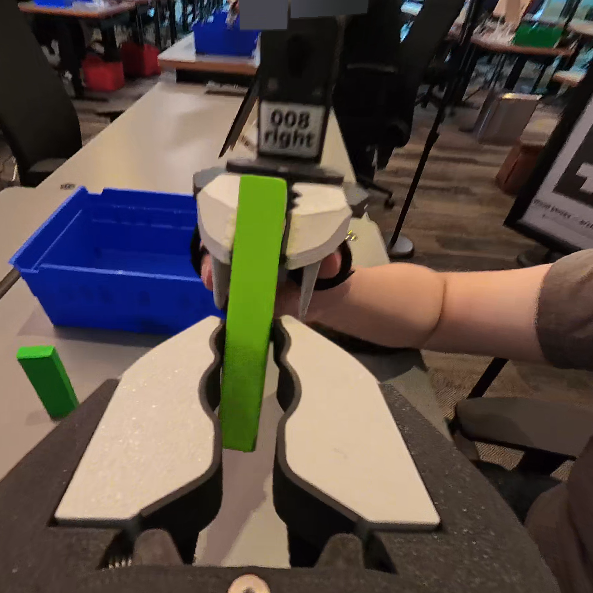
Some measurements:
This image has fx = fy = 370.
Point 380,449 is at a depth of 0.076 meters.
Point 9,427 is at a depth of 0.320 meters.
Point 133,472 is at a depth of 0.063 meters.
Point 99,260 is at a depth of 0.560 meters.
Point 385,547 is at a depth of 0.057 meters.
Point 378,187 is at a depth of 2.481 meters.
